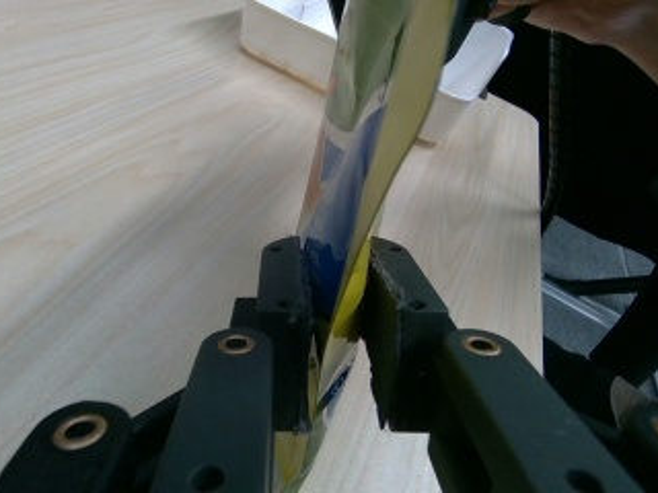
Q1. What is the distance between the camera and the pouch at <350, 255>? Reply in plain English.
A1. The pouch at <350, 255> sits 8 centimeters from the camera.

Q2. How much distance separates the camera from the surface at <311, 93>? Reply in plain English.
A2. The z-distance from the camera to the surface at <311, 93> is 40 centimeters.

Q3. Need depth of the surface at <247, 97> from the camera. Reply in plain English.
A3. The depth of the surface at <247, 97> is 36 centimeters.

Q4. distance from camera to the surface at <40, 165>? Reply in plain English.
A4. The camera is separated from the surface at <40, 165> by 22 centimeters.

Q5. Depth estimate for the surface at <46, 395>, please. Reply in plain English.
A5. In this image, the depth of the surface at <46, 395> is roughly 15 centimeters.

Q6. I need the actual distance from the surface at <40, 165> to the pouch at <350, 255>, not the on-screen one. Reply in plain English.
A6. In the real scene, the surface at <40, 165> and the pouch at <350, 255> are separated by 21 centimeters, point to point.

